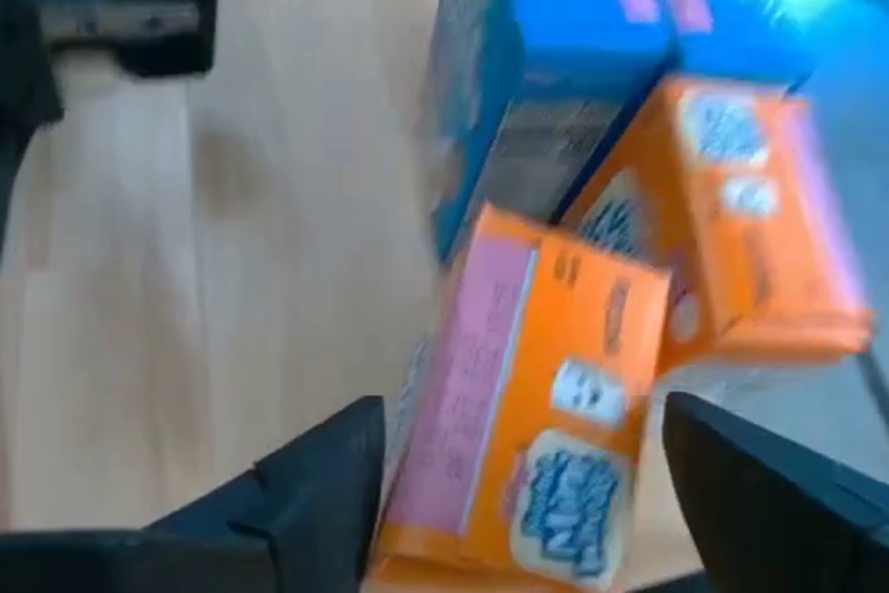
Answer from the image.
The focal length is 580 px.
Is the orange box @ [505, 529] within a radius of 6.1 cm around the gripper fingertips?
Yes.

